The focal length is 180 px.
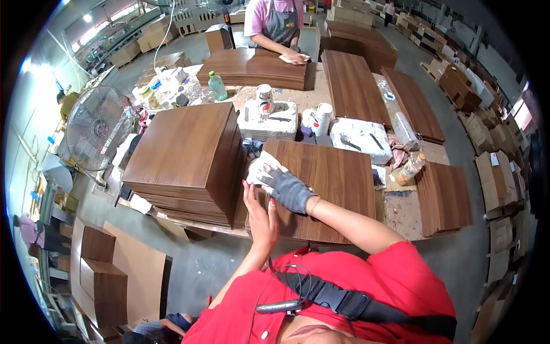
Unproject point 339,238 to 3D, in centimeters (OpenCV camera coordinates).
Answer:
(17.1, 17.0, 42.3)

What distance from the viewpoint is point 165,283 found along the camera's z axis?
4.009ft

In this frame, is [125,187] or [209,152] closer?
[209,152]

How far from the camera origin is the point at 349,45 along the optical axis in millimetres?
1605

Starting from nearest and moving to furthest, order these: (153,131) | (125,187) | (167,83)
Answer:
(153,131) < (125,187) < (167,83)

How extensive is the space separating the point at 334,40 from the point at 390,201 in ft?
6.743

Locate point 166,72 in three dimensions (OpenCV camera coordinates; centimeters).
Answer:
(-90.2, -84.6, 107.7)

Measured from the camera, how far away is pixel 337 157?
1.843 feet

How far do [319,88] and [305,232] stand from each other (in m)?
0.934

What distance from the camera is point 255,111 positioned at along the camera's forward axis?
79.7cm

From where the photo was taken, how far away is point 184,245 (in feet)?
4.763

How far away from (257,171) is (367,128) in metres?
0.586

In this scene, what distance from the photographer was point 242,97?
100.8 centimetres

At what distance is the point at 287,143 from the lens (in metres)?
0.603

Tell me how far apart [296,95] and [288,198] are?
2.567 feet

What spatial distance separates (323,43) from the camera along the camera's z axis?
1661mm

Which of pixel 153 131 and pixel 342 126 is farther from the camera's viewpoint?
pixel 342 126

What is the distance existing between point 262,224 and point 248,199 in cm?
7.0

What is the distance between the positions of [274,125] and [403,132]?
2.354 feet

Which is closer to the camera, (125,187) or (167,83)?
(125,187)

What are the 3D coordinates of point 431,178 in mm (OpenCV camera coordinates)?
(696, 19, 554)

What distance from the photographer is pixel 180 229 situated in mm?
1457

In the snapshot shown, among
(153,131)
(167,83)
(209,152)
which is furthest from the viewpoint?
(167,83)
